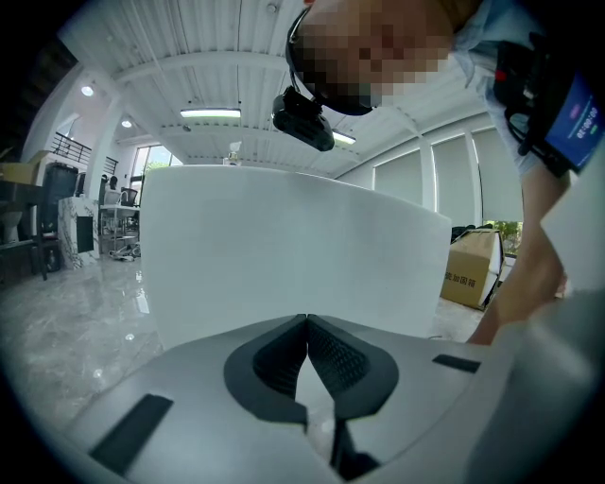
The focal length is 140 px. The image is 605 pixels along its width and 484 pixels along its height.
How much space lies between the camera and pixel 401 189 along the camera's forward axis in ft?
9.583

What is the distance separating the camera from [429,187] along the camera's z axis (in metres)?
2.202

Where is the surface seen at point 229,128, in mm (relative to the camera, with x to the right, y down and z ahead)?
(-1788, -2762, 2660)

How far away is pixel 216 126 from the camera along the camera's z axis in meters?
2.545

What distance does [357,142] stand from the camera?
3139 millimetres

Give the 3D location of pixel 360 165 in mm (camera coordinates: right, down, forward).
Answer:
(1829, -2445, 4056)

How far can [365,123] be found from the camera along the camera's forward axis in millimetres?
2389

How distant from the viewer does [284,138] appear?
3.086 meters

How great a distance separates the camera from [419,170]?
2.432m

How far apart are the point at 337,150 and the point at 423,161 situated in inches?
87.77

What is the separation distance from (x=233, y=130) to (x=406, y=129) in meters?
3.947

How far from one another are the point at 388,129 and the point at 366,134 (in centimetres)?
53.1

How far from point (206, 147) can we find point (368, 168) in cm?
502.4

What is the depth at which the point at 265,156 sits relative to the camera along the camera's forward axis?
425.4 centimetres

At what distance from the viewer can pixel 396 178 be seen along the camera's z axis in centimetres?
300.8

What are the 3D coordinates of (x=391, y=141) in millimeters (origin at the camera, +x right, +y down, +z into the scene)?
(2110, -2414, 2653)

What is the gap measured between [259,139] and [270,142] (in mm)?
323
